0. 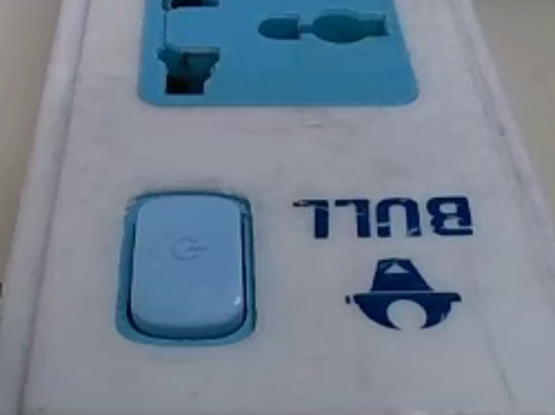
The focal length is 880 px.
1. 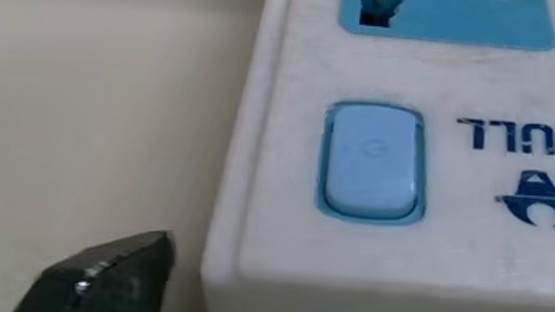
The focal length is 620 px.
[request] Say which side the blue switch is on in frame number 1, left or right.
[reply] right
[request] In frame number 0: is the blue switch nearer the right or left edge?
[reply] left
